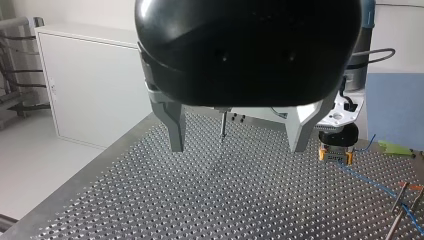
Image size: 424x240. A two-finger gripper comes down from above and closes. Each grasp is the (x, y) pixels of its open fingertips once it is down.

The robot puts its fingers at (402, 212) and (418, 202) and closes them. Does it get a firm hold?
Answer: No

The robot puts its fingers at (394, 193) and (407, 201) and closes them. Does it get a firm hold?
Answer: Yes

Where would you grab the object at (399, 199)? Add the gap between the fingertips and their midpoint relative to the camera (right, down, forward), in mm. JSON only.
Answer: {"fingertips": [[395, 191], [408, 206]], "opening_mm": 35, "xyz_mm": [301, 112, 492]}

